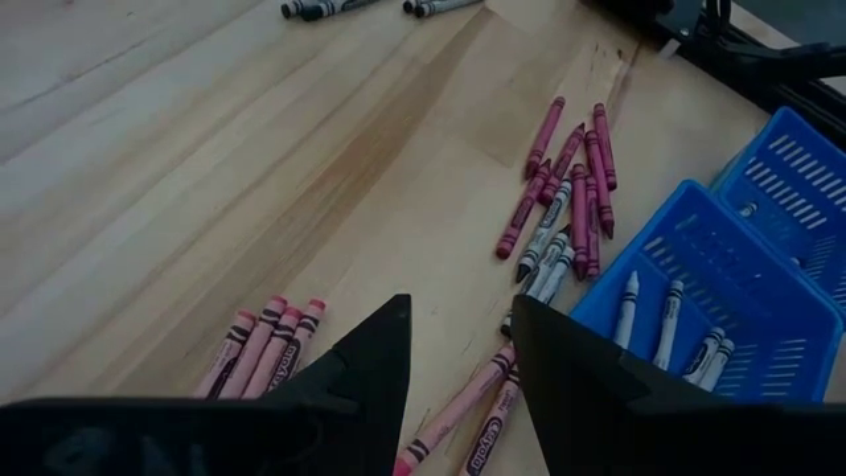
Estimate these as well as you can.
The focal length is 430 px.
The hand-frame displacement from the fingertips to the pink crayon at (436, 430) is one centimetre to the left, nine centimetres down and six centimetres forward.
Depth-wise, along the approach, the blue basket at (694, 246) lies in front of the fingers by fifteen centimetres.
From the end effector fingertips to the red crayon at (509, 237) it is sixteen centimetres.
